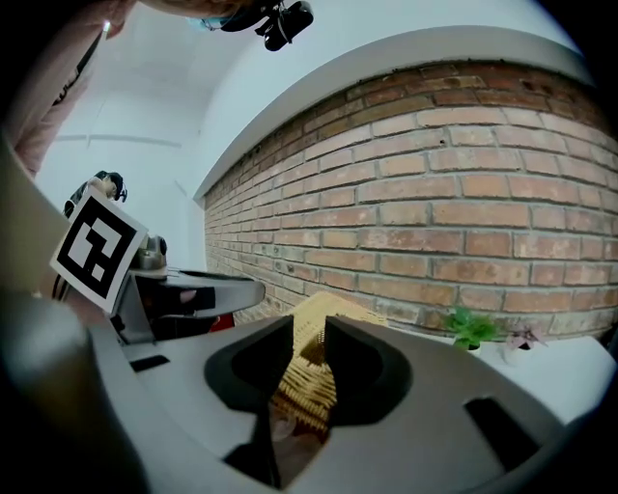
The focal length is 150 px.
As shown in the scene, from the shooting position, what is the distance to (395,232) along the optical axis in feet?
0.977

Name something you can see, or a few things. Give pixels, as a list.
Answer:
- wicker lid (310, 387)

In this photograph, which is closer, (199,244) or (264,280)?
(264,280)

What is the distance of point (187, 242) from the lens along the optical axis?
4.358 ft

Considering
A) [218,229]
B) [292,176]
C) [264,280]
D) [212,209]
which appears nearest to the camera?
[292,176]

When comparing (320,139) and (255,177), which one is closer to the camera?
(320,139)

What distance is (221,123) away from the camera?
0.670 m

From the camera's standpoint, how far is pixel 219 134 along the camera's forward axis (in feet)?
2.209

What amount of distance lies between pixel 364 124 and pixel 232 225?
86.7cm

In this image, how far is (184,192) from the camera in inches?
50.29

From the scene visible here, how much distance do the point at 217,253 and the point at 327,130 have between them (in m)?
1.172

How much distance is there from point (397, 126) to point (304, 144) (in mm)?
304

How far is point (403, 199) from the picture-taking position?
0.282m

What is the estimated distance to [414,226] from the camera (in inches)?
10.65

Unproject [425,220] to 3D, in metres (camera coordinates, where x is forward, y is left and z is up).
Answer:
(0.256, -0.242, 0.053)

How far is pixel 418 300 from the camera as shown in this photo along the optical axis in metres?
0.267

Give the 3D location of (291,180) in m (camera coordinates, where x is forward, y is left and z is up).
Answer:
(0.501, 0.067, 0.236)

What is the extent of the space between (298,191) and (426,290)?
1.510 ft
